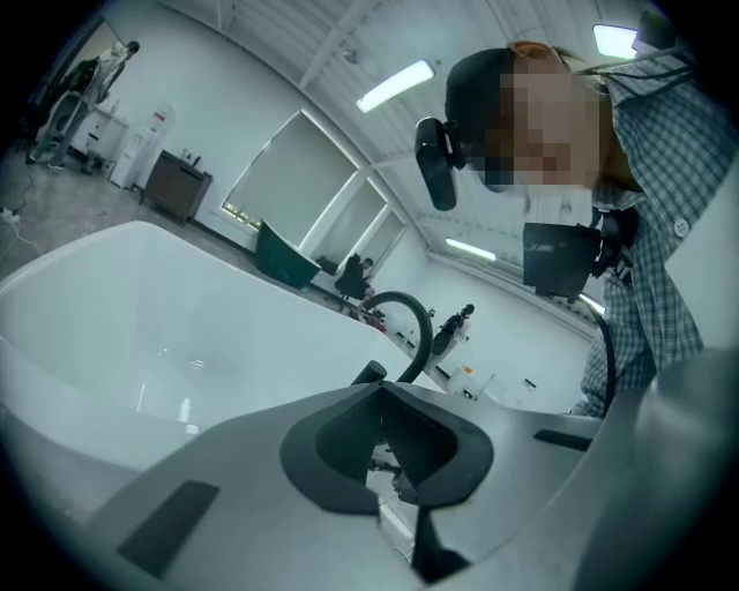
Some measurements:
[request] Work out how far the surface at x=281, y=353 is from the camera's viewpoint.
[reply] roughly 0.87 m
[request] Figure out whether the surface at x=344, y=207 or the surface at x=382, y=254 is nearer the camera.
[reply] the surface at x=344, y=207
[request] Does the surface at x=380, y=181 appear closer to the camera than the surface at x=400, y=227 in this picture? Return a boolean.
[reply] true
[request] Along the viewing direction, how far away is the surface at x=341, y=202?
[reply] roughly 3.37 m
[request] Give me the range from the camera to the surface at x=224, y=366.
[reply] roughly 0.65 m
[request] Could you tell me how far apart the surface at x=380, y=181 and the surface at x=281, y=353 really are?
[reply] roughly 4.00 m
